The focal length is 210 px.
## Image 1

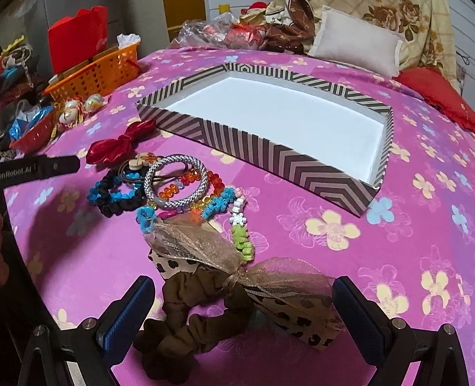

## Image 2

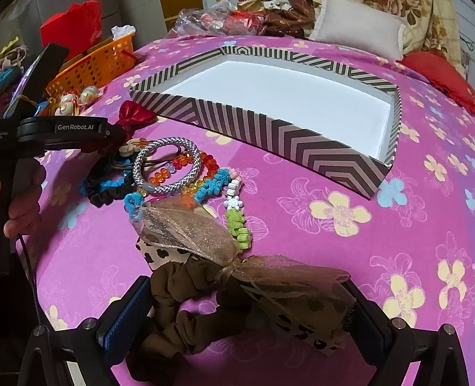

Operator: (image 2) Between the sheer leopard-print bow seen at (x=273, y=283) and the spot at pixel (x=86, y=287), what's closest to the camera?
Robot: sheer leopard-print bow seen at (x=273, y=283)
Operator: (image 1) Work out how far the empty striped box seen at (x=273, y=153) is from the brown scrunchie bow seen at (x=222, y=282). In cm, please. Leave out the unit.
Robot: 11.6
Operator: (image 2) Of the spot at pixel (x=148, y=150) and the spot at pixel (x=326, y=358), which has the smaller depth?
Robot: spot at pixel (x=326, y=358)
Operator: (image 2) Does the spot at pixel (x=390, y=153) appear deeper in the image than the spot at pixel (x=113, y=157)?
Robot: nope
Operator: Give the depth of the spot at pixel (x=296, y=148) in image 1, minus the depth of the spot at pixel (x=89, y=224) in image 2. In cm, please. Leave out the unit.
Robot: 7.2
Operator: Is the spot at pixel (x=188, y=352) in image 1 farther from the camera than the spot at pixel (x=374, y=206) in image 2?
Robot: nope
